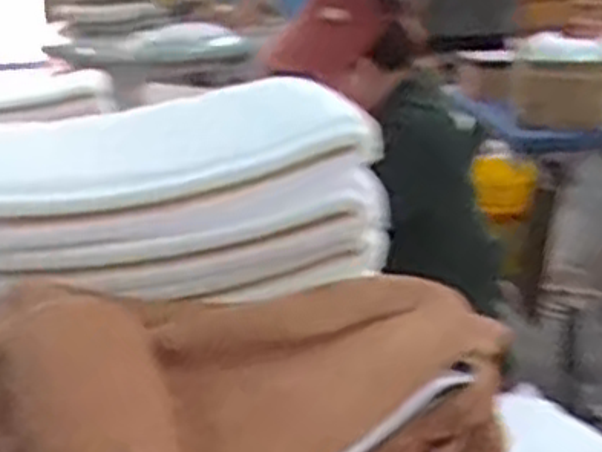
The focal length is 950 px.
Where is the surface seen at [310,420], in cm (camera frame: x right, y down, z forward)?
(0.7, 15.5, 75.7)

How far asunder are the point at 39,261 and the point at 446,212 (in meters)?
1.155

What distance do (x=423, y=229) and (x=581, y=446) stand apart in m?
0.626

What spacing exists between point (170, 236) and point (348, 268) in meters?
0.190

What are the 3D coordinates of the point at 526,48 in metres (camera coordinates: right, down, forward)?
(0.650, -0.513, 2.758)

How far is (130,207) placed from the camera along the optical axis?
0.920 m

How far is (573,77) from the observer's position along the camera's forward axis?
2.765 m

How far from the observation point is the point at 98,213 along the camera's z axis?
908 millimetres

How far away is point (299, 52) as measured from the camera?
5.768 ft

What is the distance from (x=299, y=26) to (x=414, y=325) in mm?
1045

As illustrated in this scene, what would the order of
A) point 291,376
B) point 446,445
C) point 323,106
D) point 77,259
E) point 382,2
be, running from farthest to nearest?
1. point 382,2
2. point 323,106
3. point 77,259
4. point 291,376
5. point 446,445

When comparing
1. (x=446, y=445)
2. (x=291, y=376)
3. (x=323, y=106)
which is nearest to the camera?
(x=446, y=445)

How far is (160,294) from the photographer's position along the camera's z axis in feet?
3.040

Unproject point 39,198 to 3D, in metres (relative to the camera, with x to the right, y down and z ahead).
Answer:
(-0.246, -0.026, 0.887)

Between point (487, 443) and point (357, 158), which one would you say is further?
point (357, 158)

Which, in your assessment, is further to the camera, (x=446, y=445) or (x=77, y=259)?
(x=77, y=259)

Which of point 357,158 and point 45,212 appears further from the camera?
point 357,158

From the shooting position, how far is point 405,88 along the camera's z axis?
67.00 inches

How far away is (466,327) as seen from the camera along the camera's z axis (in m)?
0.764

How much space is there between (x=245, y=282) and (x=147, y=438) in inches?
11.50

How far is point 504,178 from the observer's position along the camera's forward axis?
2825mm

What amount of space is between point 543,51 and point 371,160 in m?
1.859

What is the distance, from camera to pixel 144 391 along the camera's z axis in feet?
2.431
